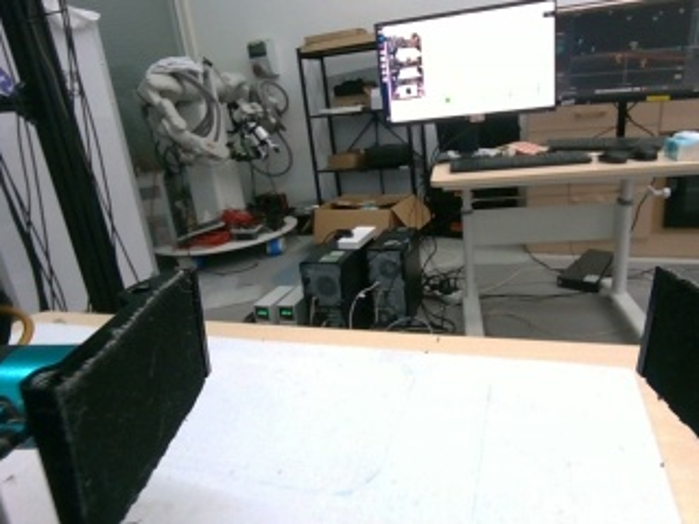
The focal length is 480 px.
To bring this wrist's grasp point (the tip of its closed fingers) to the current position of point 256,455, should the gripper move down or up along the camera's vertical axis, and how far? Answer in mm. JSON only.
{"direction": "down", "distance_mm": 150}

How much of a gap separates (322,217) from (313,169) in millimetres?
592

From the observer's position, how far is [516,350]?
512mm

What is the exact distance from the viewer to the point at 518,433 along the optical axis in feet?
1.216

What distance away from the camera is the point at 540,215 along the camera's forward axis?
1.844 metres

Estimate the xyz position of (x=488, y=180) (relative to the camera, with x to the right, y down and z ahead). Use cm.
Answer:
(41.1, -24.2, 138.9)

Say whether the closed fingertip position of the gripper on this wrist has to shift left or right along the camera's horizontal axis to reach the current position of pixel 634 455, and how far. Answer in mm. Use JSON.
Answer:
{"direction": "right", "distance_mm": 192}

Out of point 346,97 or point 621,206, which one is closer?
point 621,206

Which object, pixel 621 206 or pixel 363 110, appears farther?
pixel 363 110

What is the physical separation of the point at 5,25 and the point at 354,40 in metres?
2.046

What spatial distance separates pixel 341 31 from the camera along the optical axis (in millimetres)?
2980

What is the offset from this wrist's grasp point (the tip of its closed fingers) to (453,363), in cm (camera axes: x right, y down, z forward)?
(9.1, 9.7, 36.5)

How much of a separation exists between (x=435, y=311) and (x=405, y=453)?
68.09 inches

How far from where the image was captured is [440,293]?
220.2cm

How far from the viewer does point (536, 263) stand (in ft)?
8.165

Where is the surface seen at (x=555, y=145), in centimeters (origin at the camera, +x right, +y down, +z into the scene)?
(77.5, -43.8, 174.3)

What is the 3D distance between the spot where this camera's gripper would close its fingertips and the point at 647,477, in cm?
31.1

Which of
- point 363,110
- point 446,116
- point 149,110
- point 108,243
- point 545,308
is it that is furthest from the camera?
point 363,110

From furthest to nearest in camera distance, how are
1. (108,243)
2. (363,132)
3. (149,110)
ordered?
(363,132) > (149,110) > (108,243)

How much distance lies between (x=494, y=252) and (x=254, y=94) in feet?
6.467

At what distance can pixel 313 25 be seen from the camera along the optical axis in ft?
10.837

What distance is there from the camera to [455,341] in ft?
1.807

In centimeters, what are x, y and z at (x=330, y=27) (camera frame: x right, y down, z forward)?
(-12.4, -160.8, 325.0)

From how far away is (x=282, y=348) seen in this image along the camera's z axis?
0.551 metres

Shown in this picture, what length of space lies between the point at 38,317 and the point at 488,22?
5.104 ft

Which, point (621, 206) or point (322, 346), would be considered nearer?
point (322, 346)

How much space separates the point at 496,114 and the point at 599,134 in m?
0.883
